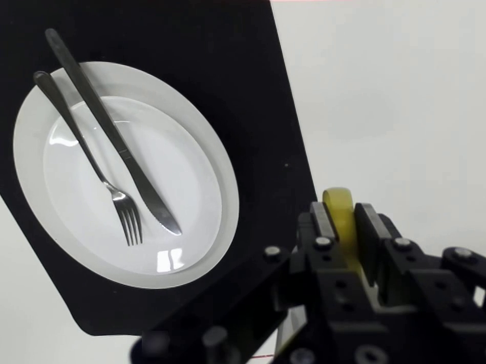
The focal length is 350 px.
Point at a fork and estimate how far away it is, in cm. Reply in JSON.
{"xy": [122, 200], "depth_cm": 36.2}
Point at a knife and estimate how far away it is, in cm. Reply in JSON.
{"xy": [152, 198], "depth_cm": 35.2}
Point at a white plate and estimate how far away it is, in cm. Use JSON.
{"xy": [170, 136], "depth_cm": 32.4}
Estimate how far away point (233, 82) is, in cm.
31.1
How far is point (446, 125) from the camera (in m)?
0.290
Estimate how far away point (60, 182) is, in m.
0.365
